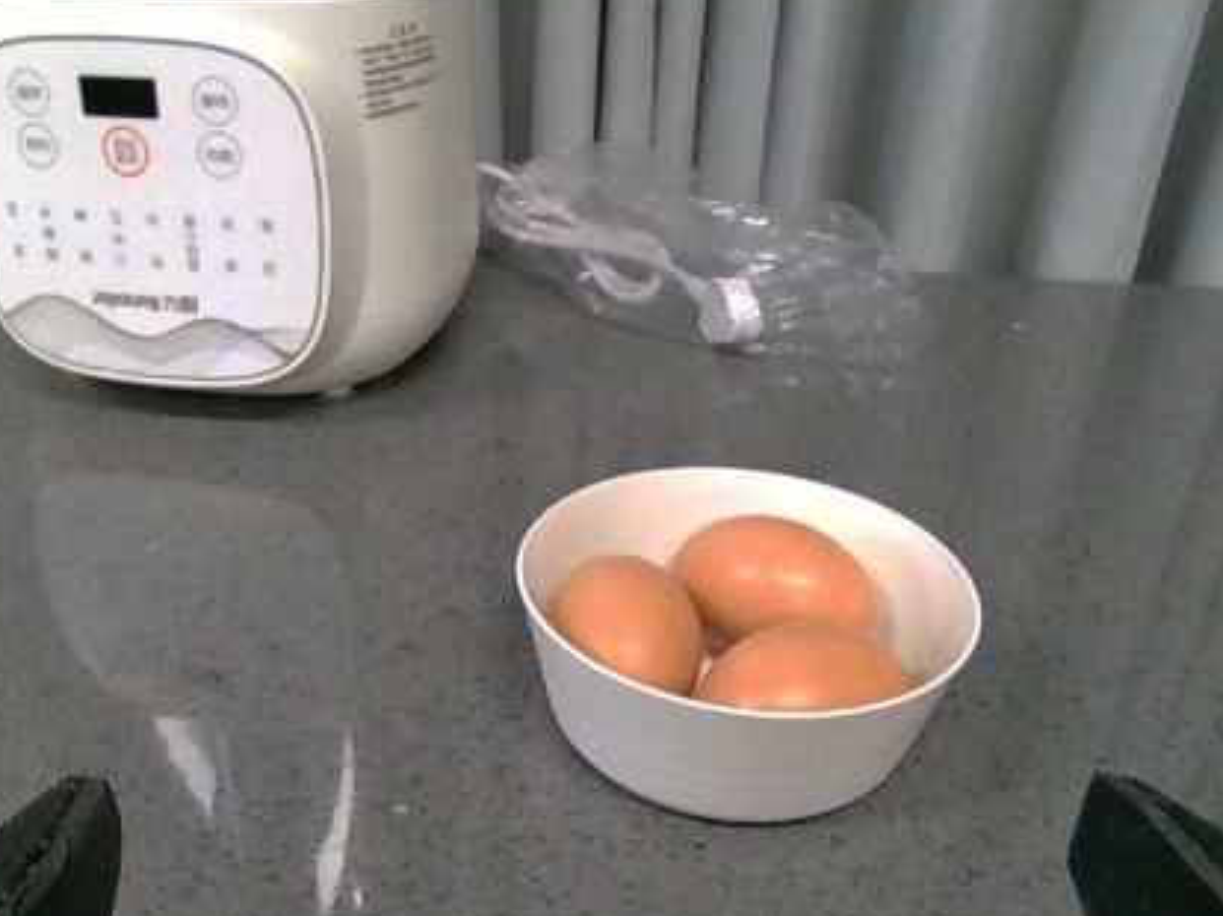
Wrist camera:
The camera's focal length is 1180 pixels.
Q1. Please check if the white bowl's width goes beyond 2 inches.
A1. yes

Q2. Determine whether the egg seen at (624,613) is narrower than 0.8 inches.
A2. no

